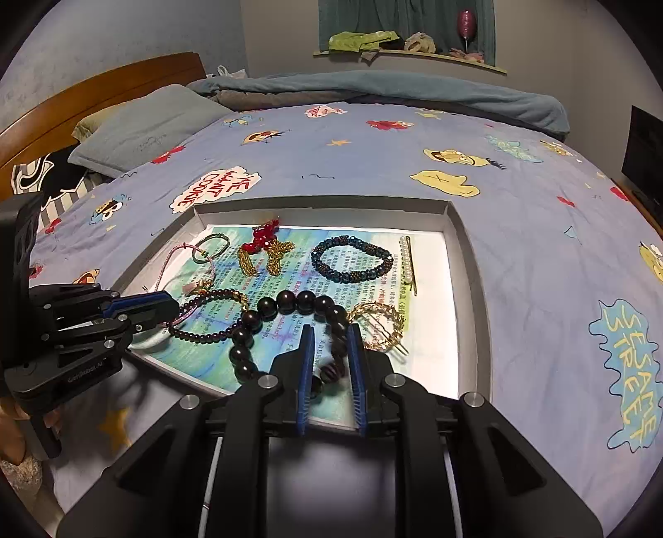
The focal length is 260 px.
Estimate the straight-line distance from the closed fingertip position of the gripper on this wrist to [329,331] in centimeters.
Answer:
3.8

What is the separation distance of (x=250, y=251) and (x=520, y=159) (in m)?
0.56

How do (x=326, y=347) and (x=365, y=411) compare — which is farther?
(x=326, y=347)

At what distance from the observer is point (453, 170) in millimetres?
345

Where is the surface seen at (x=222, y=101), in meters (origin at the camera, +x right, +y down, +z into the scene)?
(-0.523, -0.845, 0.977)

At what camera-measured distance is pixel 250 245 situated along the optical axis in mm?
240

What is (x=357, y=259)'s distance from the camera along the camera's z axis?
21.4cm

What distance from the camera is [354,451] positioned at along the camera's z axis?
10.7cm

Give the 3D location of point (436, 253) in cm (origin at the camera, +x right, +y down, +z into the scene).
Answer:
(9.2, -1.6, 20.5)

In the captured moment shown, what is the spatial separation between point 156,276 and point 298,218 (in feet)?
0.56

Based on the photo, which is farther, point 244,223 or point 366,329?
point 244,223

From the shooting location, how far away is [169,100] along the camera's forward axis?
2.563ft

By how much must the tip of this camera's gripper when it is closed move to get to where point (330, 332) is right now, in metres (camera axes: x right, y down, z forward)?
(0.001, 0.003, 0.037)

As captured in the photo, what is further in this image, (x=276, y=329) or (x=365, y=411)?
(x=276, y=329)

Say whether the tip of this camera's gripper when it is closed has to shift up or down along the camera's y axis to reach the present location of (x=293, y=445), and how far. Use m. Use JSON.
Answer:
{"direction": "down", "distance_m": 0.057}

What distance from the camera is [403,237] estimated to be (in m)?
0.23

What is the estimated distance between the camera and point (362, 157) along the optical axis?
1.337 ft

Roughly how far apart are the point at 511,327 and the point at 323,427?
14.3cm

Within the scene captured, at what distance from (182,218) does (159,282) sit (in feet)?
0.30

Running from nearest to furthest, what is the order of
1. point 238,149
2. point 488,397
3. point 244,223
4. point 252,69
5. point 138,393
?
point 488,397, point 138,393, point 244,223, point 238,149, point 252,69

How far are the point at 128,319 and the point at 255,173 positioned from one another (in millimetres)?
347

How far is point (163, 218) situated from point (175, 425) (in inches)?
14.67

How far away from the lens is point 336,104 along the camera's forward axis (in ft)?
2.81

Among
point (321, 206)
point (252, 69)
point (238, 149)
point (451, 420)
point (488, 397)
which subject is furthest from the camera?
point (252, 69)

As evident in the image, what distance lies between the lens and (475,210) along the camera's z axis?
257 mm

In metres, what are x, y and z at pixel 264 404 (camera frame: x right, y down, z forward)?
(-0.020, 0.042, 0.071)

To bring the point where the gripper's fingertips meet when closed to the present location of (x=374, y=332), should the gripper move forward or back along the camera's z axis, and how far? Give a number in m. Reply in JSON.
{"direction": "forward", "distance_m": 0.032}
